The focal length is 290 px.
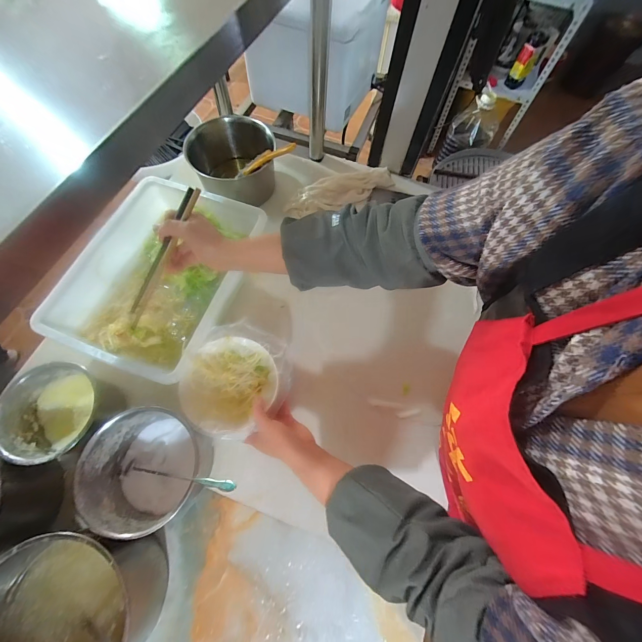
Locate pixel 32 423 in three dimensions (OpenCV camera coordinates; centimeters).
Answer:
(-46.6, 16.5, 47.2)

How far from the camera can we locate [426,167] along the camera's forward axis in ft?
6.224

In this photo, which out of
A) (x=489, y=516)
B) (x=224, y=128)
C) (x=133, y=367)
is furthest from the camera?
(x=224, y=128)

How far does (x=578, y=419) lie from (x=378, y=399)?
366 millimetres

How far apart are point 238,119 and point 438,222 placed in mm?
600

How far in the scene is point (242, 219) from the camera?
0.589 m

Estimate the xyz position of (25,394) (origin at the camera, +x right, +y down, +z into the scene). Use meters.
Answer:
(-0.462, 0.115, 0.457)

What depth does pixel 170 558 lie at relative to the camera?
1.454ft

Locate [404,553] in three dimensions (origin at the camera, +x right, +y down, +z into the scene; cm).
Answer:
(8.4, 23.6, 29.7)

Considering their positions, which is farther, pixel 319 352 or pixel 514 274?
pixel 319 352

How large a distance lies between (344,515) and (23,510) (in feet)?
1.631

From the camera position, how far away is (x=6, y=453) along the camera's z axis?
16.14 inches

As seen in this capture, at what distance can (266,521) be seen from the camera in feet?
1.542

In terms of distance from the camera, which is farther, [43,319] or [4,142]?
[4,142]

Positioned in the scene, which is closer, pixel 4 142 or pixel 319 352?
pixel 319 352

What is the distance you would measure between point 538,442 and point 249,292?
1.687 ft

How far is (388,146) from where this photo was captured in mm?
726

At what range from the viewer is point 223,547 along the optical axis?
0.459m

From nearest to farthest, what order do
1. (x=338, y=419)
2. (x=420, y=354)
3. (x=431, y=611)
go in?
(x=431, y=611) → (x=338, y=419) → (x=420, y=354)

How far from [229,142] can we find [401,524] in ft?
2.699

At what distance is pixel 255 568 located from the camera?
0.451 metres

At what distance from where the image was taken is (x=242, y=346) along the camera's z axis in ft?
1.637
